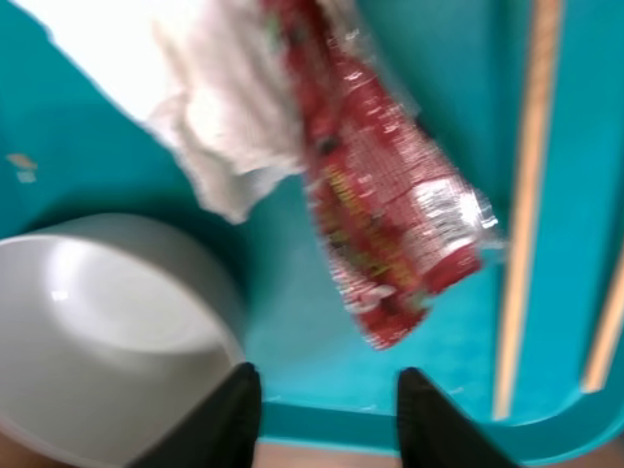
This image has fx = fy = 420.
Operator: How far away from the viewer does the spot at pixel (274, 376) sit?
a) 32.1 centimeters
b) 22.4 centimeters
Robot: b)
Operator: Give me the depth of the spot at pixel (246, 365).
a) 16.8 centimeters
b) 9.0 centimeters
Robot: b)
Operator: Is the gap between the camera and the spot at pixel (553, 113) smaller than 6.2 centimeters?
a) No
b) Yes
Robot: a)
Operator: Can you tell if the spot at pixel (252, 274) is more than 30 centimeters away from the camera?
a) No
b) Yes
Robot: a)
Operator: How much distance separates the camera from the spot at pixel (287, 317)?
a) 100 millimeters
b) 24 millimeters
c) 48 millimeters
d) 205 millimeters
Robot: d)
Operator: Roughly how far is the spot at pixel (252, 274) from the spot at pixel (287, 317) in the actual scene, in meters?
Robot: 0.028 meters
